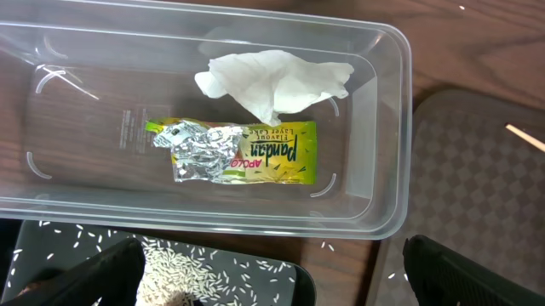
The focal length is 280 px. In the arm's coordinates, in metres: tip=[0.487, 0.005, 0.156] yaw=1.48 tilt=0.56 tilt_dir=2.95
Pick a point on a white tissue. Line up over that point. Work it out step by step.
White tissue: pixel (277, 83)
Where the gripper would land: (265, 222)
Gap right in the image ≈ 0.008 m
Gap up in the image ≈ 0.096 m
Image right, in the arm's axes = (cos(yaw), sin(yaw)) = (cos(1.48), sin(1.48)) = (0.091, 0.996)
Image up, in the arm's axes = (-sin(yaw), cos(yaw)) = (-0.996, 0.091)
Move = gap right * image right + gap up * image up = 0.008 * (0.091, 0.996) + 0.096 * (-0.996, 0.091) = (-0.095, 0.017) m
Target = tip + move = (0.487, 0.005) + (-0.095, 0.017) = (0.392, 0.022) m
Length of the move = sqrt((-0.095)^2 + 0.017^2) = 0.097 m
Lined up already (within 0.02 m)? 0.097 >= 0.02, so no
